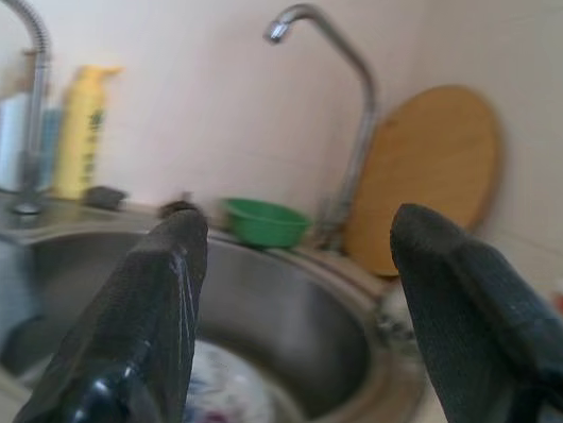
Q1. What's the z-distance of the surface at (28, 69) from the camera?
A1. 0.57 m

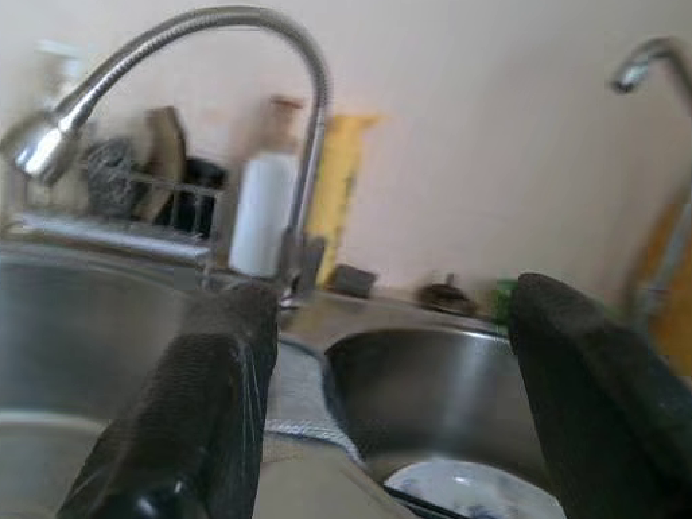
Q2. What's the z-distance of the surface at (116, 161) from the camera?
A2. 0.53 m

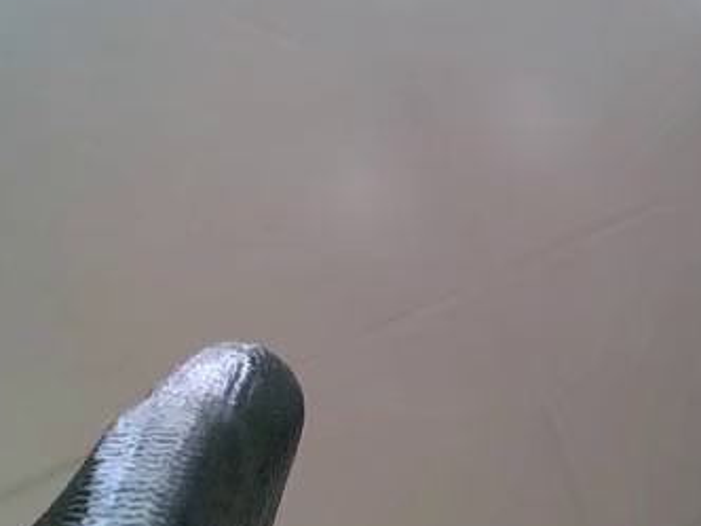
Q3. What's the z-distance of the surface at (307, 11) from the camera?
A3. 0.40 m

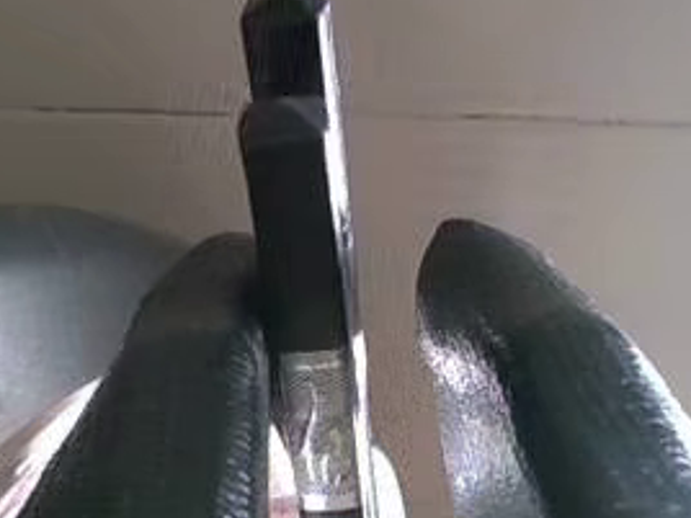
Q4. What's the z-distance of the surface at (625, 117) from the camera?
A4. 0.31 m

